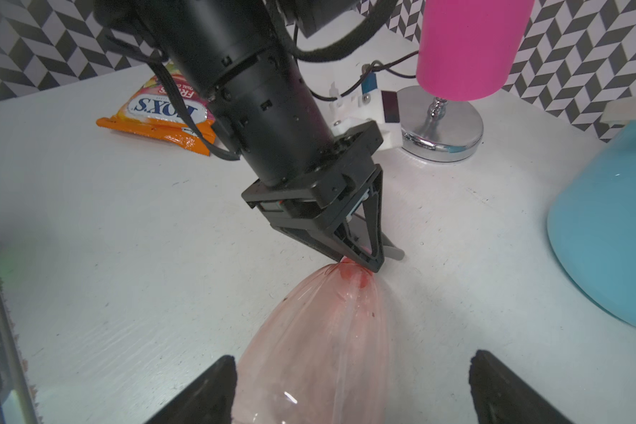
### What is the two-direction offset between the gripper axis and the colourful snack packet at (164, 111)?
0.217m left, 0.072m up

